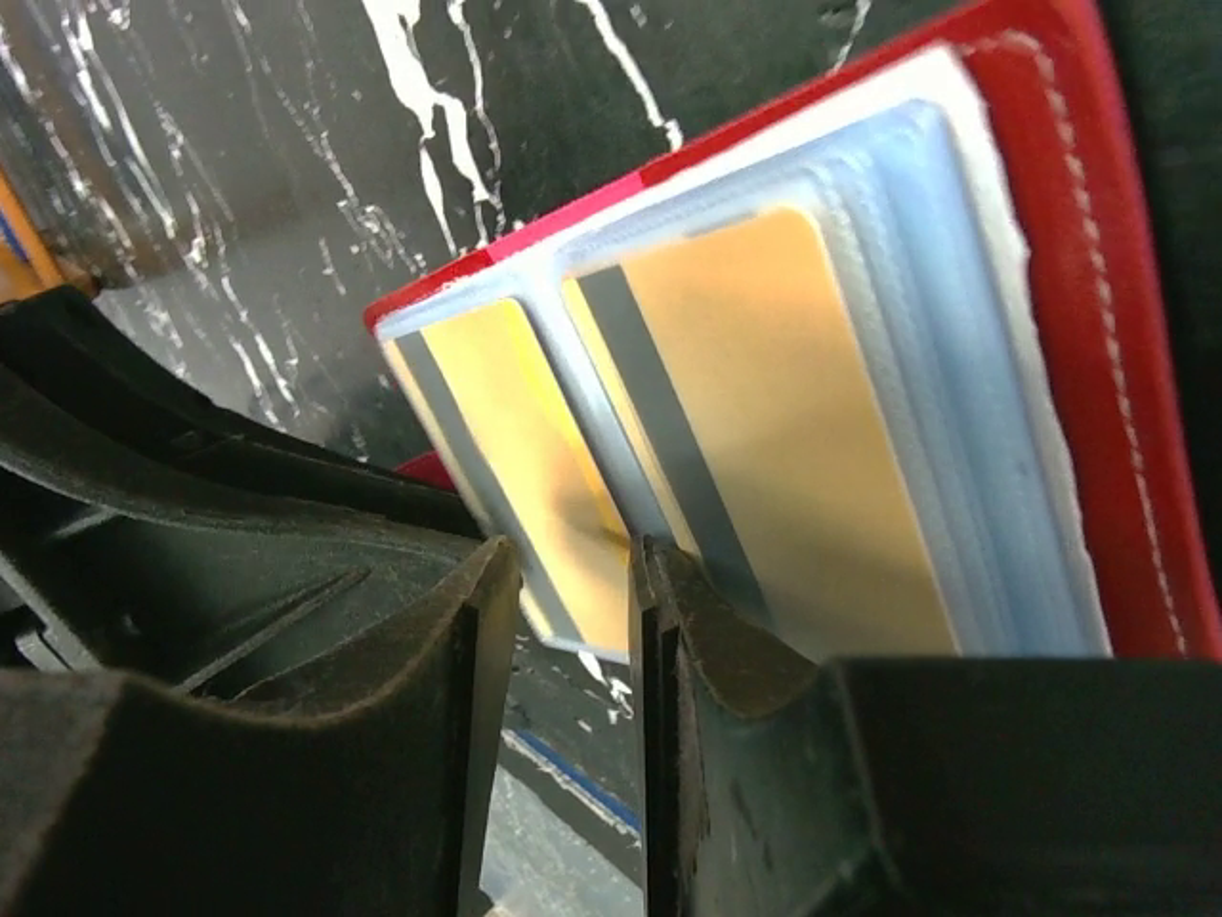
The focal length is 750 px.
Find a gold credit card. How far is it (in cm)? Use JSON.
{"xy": [478, 377], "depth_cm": 15.1}
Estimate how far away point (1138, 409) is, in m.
0.074
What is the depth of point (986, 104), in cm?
6.7
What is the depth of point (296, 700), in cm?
7.2
